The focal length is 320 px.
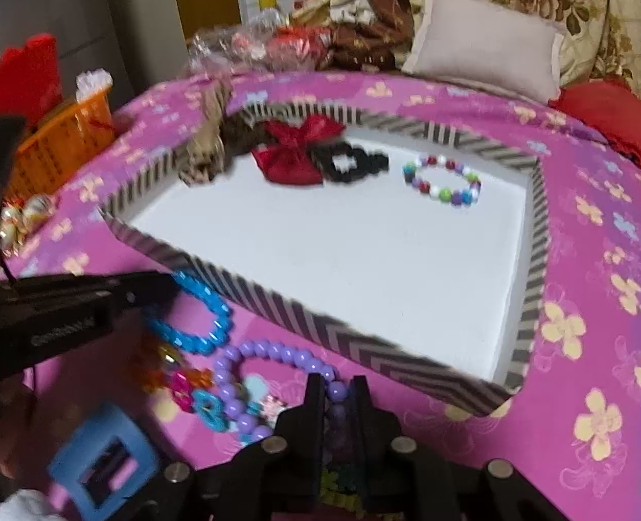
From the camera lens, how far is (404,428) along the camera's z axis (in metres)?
0.128

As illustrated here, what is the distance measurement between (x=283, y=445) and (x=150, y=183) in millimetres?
298

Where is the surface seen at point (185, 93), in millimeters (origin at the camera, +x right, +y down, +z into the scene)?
(-327, -417, 635)

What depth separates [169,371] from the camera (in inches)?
6.07

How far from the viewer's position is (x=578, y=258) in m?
0.188

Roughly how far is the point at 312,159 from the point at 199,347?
0.182 metres

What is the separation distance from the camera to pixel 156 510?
1.77 inches

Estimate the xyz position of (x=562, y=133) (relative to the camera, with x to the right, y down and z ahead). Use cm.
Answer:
(38.1, -22.4, 36.4)

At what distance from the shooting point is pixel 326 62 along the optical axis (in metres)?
0.761

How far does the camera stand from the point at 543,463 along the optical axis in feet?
0.328

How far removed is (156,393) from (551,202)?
356 millimetres

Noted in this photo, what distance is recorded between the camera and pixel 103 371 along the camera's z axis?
0.162 meters

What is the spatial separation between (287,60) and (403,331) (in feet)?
2.705

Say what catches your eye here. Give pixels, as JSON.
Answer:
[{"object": "purple bead bracelet", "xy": [269, 363]}]

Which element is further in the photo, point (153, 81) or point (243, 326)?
point (153, 81)

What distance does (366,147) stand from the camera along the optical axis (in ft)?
1.012

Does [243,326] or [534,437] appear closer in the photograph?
[534,437]

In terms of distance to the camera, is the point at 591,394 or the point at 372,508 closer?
the point at 372,508
